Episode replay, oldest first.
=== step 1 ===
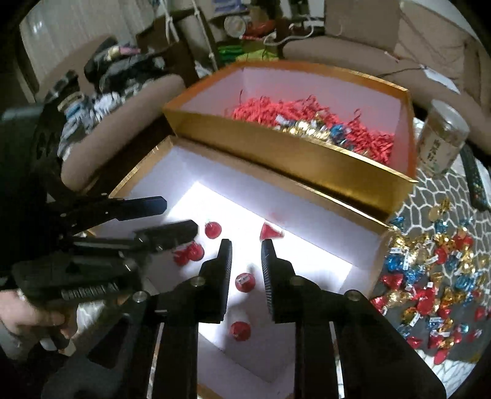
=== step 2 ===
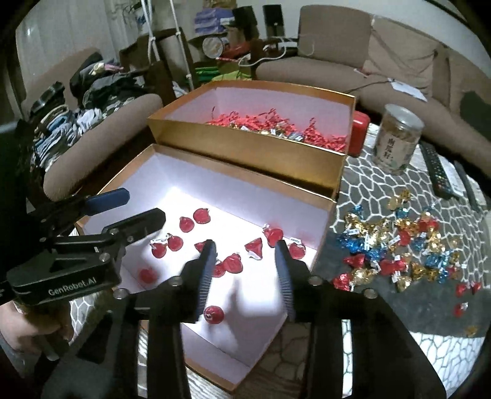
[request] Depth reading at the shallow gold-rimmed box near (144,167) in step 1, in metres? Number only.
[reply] 0.203
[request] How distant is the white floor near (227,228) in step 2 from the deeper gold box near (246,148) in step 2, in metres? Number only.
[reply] 0.118
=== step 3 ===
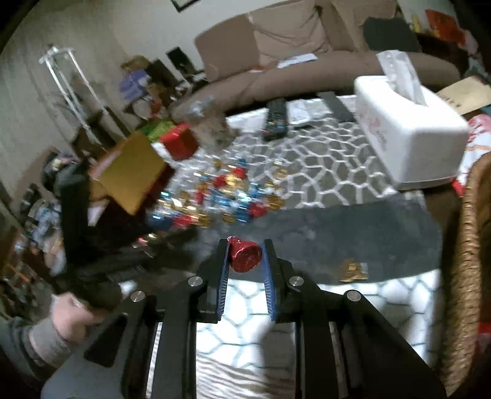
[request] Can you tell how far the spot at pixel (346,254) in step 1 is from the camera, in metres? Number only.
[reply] 0.161
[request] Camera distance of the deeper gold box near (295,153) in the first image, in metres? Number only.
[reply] 0.120
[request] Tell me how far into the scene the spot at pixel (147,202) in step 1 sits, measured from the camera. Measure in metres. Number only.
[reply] 0.164
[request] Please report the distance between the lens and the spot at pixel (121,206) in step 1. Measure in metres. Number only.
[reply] 0.146
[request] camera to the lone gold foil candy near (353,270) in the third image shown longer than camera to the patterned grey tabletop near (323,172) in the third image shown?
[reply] no
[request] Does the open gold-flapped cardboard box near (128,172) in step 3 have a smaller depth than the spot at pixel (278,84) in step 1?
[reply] no
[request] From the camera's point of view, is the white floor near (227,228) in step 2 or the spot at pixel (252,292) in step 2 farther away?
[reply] white floor near (227,228) in step 2
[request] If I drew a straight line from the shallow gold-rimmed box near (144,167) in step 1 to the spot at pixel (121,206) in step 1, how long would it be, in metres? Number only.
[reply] 0.072
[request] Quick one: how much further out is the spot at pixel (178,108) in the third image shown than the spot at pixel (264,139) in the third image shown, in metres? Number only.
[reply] 0.773
